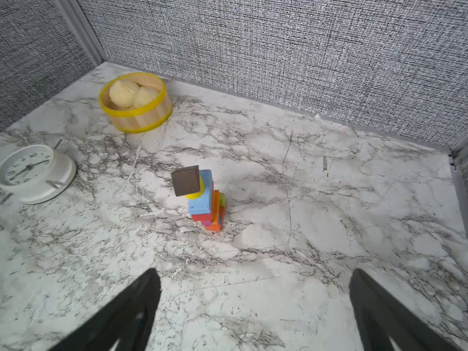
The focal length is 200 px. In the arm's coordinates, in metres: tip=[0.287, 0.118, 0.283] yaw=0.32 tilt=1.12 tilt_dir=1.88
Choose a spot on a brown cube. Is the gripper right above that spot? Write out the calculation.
Brown cube: at (185, 176)
Where the gripper would land: (249, 313)
Gap right in the image ≈ -0.081 m
Gap up in the image ≈ 0.119 m
Image right, in the arm's axes = (cos(yaw), sin(yaw)) = (cos(0.32), sin(0.32)) = (0.949, 0.315)
Image up, in the arm's axes = (-sin(yaw), cos(yaw)) = (-0.315, 0.949)
Move = gap right × image right + gap up × image up = -0.081 × (0.949, 0.315) + 0.119 × (-0.315, 0.949) = (-0.114, 0.087) m
New position = tip + move = (0.287, 0.118) + (-0.114, 0.087) = (0.173, 0.205) m
Distance to move = √((-0.114)² + 0.087²) = 0.143 m
Lined up (within 0.02 m)? 0.143 ≥ 0.02, so no
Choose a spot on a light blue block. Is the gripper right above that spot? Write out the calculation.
Light blue block: at (198, 205)
Where the gripper would land: (249, 313)
Gap right in the image ≈ -0.072 m
Gap up in the image ≈ 0.107 m
Image right, in the arm's axes = (cos(yaw), sin(yaw)) = (cos(0.32), sin(0.32)) = (0.949, 0.315)
Image up, in the arm's axes = (-sin(yaw), cos(yaw)) = (-0.315, 0.949)
Move = gap right × image right + gap up × image up = -0.072 × (0.949, 0.315) + 0.107 × (-0.315, 0.949) = (-0.102, 0.079) m
New position = tip + move = (0.287, 0.118) + (-0.102, 0.079) = (0.185, 0.197) m
Distance to move = √((-0.102)² + 0.079²) = 0.129 m
Lined up (within 0.02 m)? 0.129 ≥ 0.02, so no
